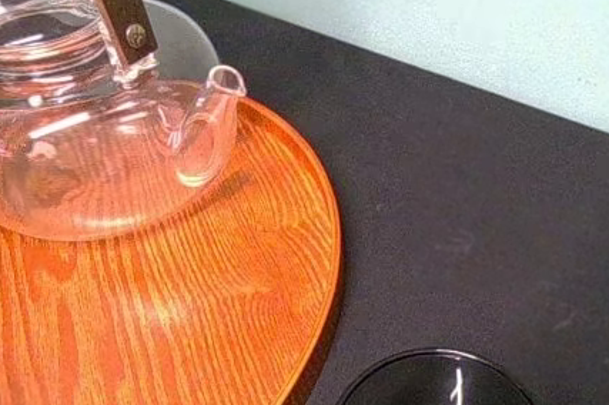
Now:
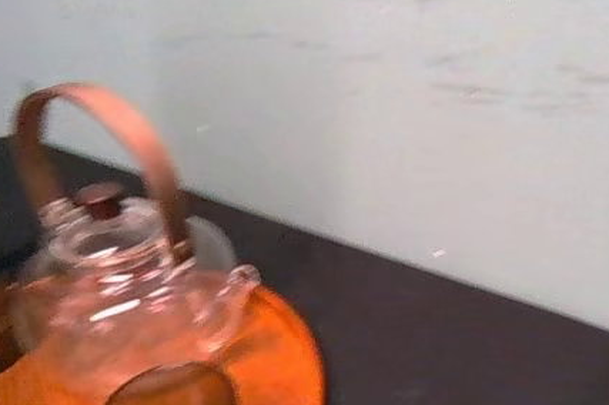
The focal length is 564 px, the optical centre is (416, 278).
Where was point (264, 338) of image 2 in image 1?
[264, 172]
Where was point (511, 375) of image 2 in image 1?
[585, 231]
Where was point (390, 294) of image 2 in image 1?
[427, 119]
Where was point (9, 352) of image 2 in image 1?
out of view
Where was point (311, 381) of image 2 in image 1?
[326, 230]
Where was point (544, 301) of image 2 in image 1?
out of view
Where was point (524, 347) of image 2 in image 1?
[602, 194]
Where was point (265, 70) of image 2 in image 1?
out of view
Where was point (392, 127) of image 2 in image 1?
out of view
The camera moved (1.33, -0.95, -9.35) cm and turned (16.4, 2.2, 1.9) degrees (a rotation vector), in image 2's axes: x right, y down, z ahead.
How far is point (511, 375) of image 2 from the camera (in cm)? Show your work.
Same point in image 1: (585, 231)
Lens distortion: small
With the camera's turn undone = (585, 231) rotated by (-16.4, -2.2, -1.9) degrees = (565, 388)
Disparity in x = 565 - 511 = 54 px
Pixels from centre = 565 - 416 = 149 px
Depth = (focal length × move right - pixels from centre × move ahead) / disparity = (564 × 1.33 - 149 × (-9.35)) / 54 = (750.12 - (-1393.15)) / 54 = 2143.27 / 54 = 39.7 cm
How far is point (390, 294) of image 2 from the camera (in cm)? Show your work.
Same point in image 1: (427, 119)
Lens distortion: small
With the camera's turn undone = (427, 119) rotated by (-16.4, -2.2, -1.9) degrees = (403, 285)
Disparity in x = 403 - 390 = 13 px
Pixels from centre = 403 - 416 = -13 px
Depth = (focal length × move right - pixels from centre × move ahead) / disparity = (564 × 1.33 - (-13) × (-9.35)) / 13 = (750.12 - 121.55) / 13 = 628.57 / 13 = 48.4 cm
